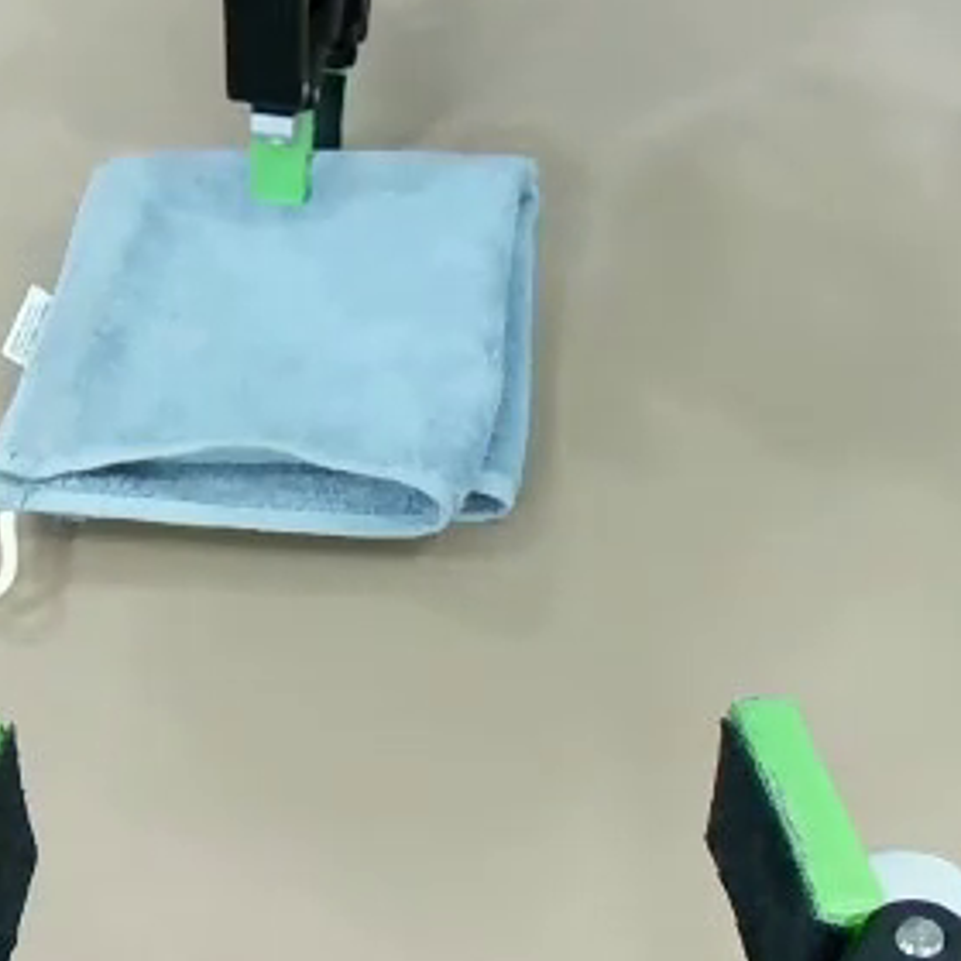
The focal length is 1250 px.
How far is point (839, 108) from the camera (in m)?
0.522
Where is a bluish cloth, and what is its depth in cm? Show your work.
Position in the image: (262, 368)
Edges: (47, 327), (530, 351)
Apparent span = sqrt((530 - 47)^2 + (351 - 327)^2) = 484 px
Actual span ≈ 18.1 cm
Depth = focal length * actual span / apparent span = 1250 * 18.1 / 484 = 46.7 cm
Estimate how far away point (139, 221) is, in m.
0.494
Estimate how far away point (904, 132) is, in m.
0.508
